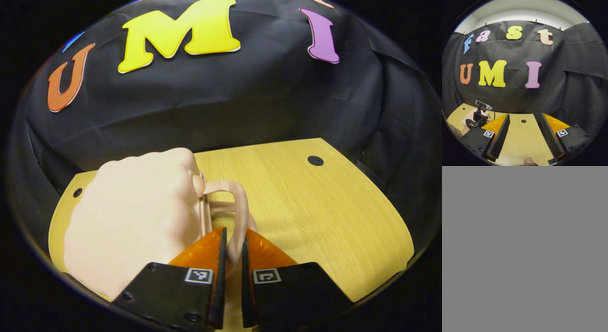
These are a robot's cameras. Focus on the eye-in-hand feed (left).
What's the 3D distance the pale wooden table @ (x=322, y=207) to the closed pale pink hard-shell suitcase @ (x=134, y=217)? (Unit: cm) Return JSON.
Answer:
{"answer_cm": 33.6}
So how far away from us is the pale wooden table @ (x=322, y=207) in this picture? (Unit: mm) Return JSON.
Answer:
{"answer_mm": 256}
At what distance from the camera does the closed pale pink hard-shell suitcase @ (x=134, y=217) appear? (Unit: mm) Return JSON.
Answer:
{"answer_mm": 121}
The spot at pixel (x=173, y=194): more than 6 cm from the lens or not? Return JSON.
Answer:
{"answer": true}
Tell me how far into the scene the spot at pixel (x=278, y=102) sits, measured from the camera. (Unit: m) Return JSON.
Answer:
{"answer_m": 0.379}
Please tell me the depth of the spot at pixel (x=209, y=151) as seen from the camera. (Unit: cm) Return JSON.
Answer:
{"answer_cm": 48.1}
